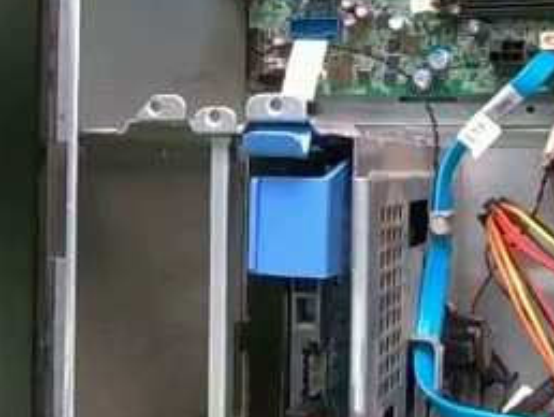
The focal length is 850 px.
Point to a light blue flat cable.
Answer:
(441,280)

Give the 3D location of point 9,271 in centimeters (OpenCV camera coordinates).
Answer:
(-7.2, 1.7, 24.2)

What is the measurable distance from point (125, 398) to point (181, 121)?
0.368 feet

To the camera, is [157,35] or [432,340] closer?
[432,340]

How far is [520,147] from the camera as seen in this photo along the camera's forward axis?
0.346 m

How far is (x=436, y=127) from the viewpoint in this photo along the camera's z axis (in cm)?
35.6

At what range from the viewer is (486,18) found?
336 mm

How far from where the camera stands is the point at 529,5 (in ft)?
1.071

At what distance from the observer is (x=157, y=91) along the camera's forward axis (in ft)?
1.075

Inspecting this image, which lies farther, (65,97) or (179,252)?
(179,252)

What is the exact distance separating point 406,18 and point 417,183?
9.9 cm

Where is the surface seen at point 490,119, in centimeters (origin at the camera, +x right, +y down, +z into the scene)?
(7.5, -3.1, 29.2)

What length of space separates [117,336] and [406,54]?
0.532ft

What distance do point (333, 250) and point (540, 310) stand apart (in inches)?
3.80

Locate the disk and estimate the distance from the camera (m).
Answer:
(297, 353), 0.231 m

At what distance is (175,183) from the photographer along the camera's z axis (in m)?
0.336

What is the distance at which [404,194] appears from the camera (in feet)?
0.888

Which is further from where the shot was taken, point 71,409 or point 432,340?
point 432,340

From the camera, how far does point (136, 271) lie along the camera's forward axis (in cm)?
31.3
